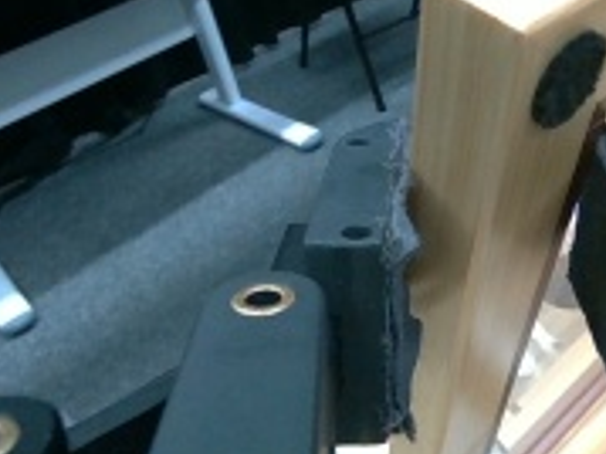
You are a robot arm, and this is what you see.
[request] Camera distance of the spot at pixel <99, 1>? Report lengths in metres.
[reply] around 2.00 metres
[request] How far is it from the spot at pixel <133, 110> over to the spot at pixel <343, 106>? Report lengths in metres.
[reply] around 0.65 metres
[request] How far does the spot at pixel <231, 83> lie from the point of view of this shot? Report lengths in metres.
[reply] around 2.10 metres
